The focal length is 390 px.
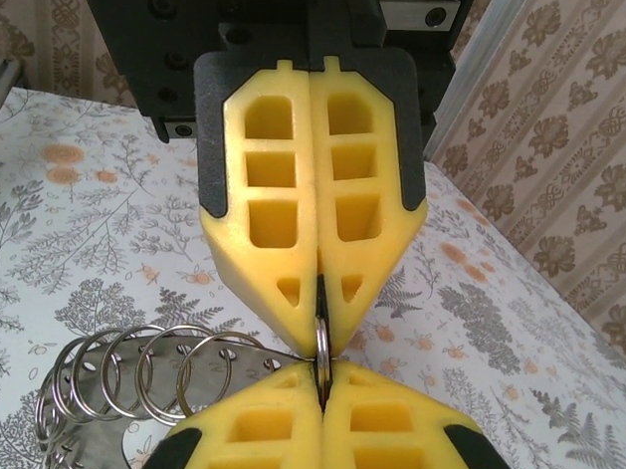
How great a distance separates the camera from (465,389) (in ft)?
1.172

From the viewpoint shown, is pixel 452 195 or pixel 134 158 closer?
pixel 134 158

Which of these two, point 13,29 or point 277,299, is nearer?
point 277,299

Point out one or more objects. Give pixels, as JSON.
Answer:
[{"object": "flat perforated metal plate", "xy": [209, 369]}]

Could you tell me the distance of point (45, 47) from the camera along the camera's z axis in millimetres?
532

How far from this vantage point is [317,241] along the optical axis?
0.085m

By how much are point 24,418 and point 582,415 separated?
47.3 cm

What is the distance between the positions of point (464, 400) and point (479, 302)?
0.159 meters

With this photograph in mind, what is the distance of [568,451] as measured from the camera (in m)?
0.344

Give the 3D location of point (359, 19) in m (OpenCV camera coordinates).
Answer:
(0.011, -0.051, 0.092)

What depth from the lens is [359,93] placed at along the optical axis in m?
0.089

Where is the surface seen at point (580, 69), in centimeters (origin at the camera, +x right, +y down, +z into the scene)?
(41.5, -25.6, 59.2)

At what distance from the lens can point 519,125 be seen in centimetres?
67.8

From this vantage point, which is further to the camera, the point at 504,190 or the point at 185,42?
the point at 504,190

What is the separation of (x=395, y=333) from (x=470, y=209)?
0.385 meters

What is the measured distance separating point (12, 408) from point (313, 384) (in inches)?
9.44

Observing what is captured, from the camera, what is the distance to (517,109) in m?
0.684

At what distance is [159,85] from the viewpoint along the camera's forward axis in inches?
4.48
